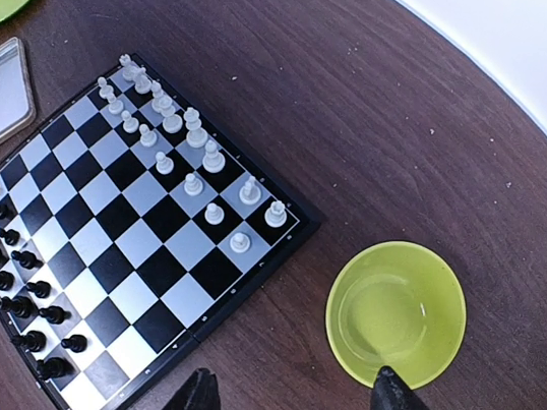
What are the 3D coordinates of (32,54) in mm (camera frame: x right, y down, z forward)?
(-334, -204, 364)

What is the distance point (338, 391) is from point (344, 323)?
0.061 meters

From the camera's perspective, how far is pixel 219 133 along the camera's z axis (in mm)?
313

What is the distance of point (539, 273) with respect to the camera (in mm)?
299

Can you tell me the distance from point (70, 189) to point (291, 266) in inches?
8.48

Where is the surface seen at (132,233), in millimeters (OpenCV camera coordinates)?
(-119, 24, 276)

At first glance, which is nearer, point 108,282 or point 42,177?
point 108,282

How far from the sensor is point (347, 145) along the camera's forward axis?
0.336 m

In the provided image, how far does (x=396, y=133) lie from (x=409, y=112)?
0.122ft

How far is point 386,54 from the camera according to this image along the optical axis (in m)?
0.386

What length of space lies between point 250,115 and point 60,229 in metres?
0.215

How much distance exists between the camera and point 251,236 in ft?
0.926

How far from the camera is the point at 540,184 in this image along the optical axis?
338 mm

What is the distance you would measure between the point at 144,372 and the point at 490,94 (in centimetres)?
50.0

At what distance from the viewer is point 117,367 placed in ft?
0.780

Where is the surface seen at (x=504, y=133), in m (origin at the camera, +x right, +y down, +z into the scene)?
(0.289, -0.089, 0.359)

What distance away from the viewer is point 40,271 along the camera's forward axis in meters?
0.258

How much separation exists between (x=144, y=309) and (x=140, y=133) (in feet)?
0.530

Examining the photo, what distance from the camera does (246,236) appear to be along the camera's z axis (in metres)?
0.276

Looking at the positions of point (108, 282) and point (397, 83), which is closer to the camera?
point (108, 282)

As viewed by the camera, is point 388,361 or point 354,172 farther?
point 354,172

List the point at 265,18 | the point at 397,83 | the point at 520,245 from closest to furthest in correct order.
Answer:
the point at 520,245
the point at 397,83
the point at 265,18

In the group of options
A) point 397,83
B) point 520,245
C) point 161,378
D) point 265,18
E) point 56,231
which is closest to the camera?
point 161,378
